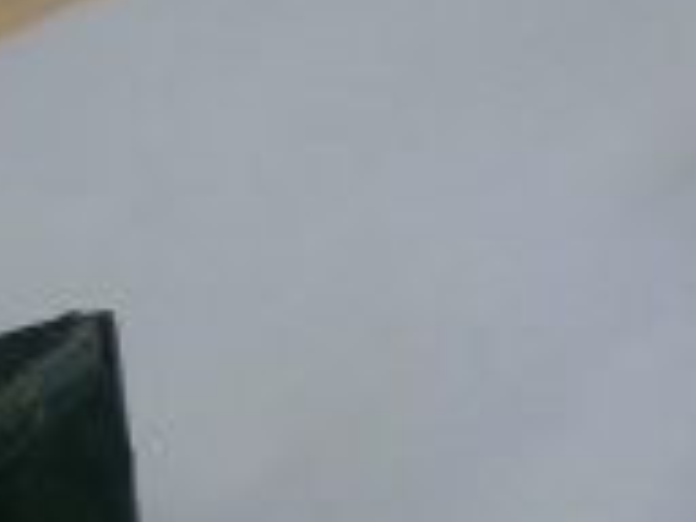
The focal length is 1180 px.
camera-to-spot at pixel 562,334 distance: 327 mm
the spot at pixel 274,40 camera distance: 431 mm
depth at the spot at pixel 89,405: 86 mm
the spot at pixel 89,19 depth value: 445 mm
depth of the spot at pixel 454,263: 349 mm
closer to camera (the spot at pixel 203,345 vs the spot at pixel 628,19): The spot at pixel 203,345
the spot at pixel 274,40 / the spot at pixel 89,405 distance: 356 mm
